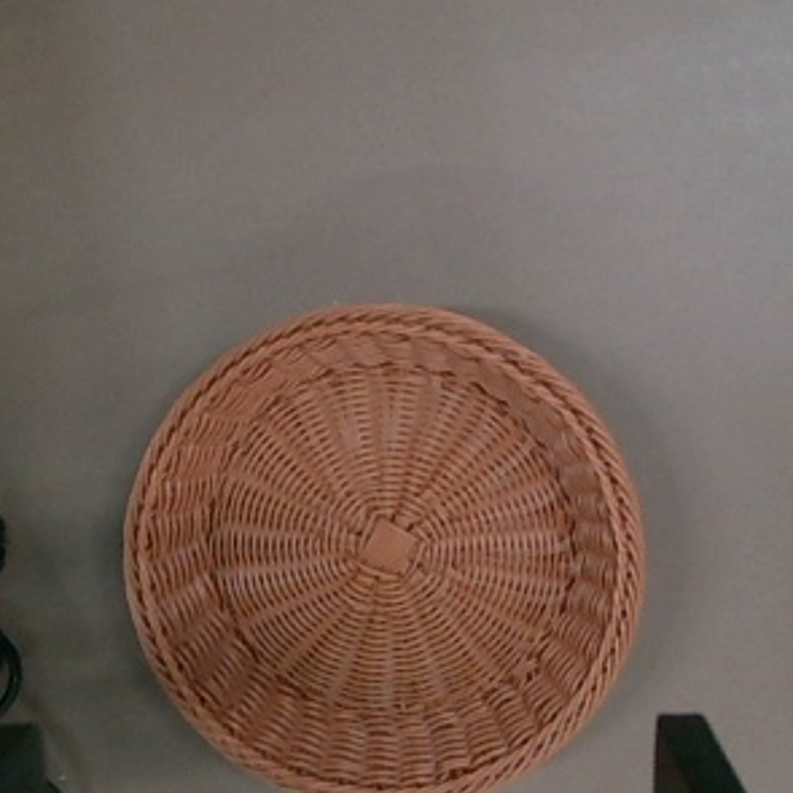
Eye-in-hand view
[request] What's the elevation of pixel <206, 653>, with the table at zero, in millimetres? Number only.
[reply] 34
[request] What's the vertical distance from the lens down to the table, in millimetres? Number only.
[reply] 622
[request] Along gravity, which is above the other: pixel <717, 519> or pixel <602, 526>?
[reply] pixel <602, 526>
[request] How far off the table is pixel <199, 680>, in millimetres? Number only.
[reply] 45
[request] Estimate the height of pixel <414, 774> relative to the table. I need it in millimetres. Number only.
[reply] 43
